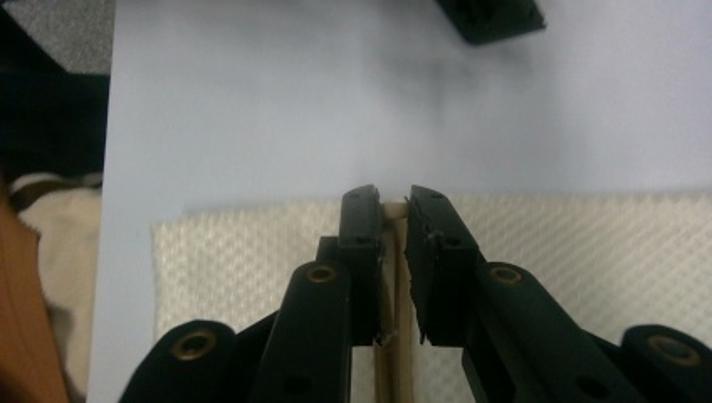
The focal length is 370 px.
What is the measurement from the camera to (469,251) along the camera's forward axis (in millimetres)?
68

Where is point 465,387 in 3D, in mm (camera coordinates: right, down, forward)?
(38, 64, 125)

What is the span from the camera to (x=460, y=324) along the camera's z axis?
7.3 centimetres

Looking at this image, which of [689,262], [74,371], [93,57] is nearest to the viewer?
[689,262]

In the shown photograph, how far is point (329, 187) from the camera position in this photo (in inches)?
5.52

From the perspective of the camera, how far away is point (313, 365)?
0.156ft

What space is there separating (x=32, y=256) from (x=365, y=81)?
203 mm

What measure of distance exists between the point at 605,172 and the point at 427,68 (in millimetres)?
80

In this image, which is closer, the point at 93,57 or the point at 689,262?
the point at 689,262

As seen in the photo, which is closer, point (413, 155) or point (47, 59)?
point (413, 155)

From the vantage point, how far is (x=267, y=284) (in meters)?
0.131

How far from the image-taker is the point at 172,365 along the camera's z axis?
5.0 cm

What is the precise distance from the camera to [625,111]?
0.144 metres

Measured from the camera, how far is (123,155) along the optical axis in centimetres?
14.3

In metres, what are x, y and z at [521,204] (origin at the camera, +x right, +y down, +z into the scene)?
(0.063, 0.001, 0.138)

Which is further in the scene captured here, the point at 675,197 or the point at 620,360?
the point at 675,197

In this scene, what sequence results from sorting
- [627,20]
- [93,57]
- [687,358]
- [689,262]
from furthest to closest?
[93,57], [627,20], [689,262], [687,358]

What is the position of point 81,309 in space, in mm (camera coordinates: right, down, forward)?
(-148, 59, 196)

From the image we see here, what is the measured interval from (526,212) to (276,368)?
0.388 ft

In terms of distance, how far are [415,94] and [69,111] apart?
11.28 inches

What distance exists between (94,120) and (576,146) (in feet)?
1.106

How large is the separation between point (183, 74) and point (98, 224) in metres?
0.117

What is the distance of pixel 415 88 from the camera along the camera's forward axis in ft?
0.480
